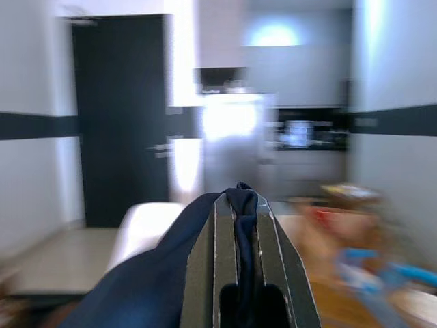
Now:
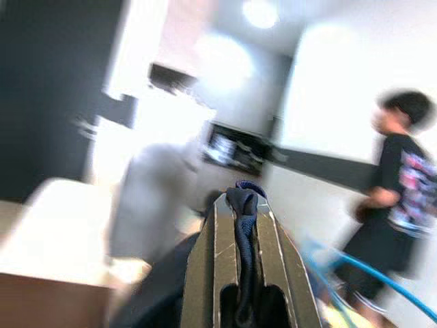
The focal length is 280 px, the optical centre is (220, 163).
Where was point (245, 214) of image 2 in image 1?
on the gripper
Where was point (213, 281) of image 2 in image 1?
on the gripper
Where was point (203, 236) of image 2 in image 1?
on the gripper
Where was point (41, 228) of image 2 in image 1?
[129, 253]
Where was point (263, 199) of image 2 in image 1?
on the gripper
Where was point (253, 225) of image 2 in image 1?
on the gripper
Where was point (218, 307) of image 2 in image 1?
on the gripper
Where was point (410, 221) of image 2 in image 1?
out of view
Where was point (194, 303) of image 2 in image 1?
on the gripper
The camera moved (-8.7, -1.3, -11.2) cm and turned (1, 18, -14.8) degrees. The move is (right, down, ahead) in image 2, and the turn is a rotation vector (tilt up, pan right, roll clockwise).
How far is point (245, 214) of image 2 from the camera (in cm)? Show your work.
In image 1: it moves with the camera, so can't triangulate
Depth ≈ 8.7 cm
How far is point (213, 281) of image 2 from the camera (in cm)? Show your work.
In image 1: it moves with the camera, so can't triangulate
Depth ≈ 6.6 cm
